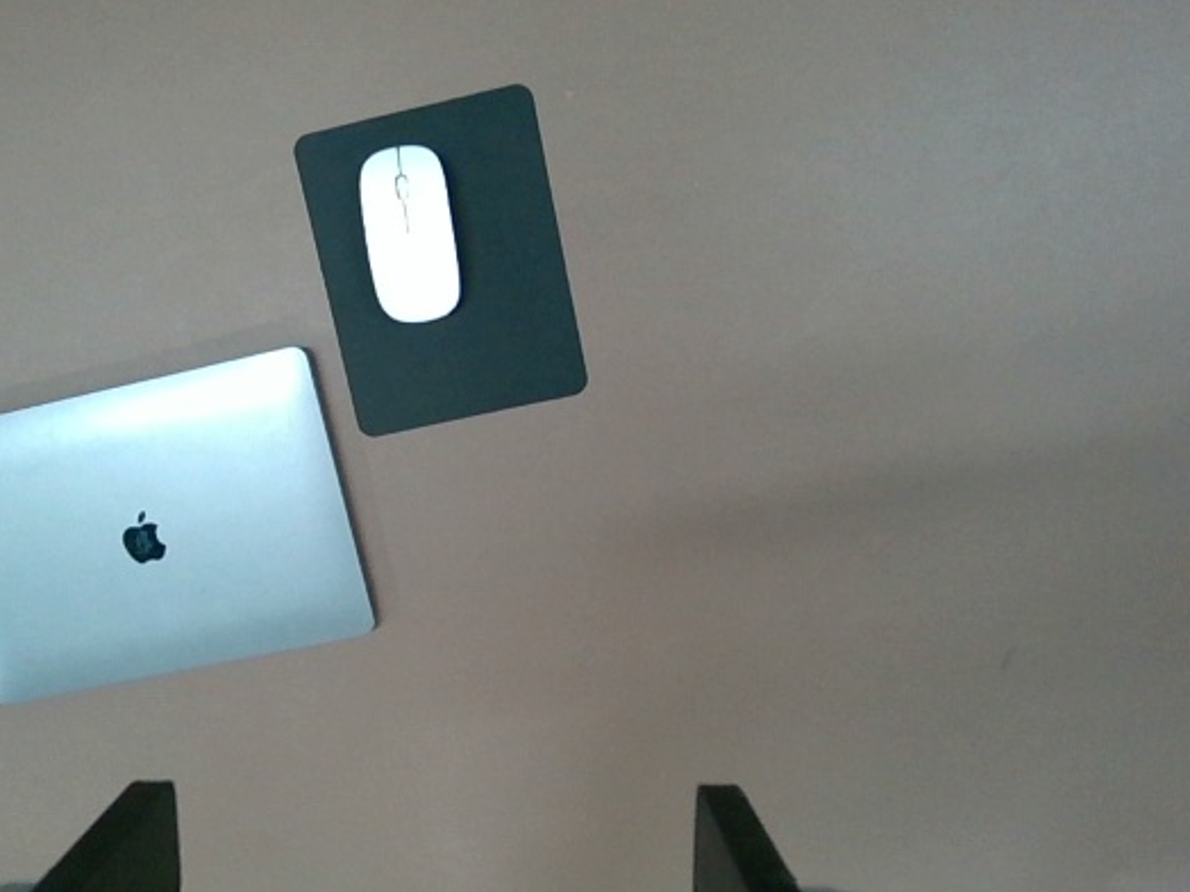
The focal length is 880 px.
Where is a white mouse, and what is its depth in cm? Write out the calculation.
Pixel: (400, 182)
Endpoints: (396, 146), (423, 321)
Span in pixels = √((423 − 396)² + (321 − 146)²) = 177 px
Real span ≈ 11.4 cm
Distance from the camera = focal length × real span ÷ span in pixels = 880 × 11.4 ÷ 177 = 56.7 cm
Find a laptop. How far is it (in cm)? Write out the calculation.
Pixel: (148, 527)
Endpoints: (107, 392), (172, 670)
Span in pixels = √((172 − 107)² + (670 − 392)²) = 285 px
Real span ≈ 21.1 cm
Distance from the camera = focal length × real span ÷ span in pixels = 880 × 21.1 ÷ 285 = 65.2 cm
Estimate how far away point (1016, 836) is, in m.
0.669
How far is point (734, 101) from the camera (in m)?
0.578
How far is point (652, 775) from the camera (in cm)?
67.0
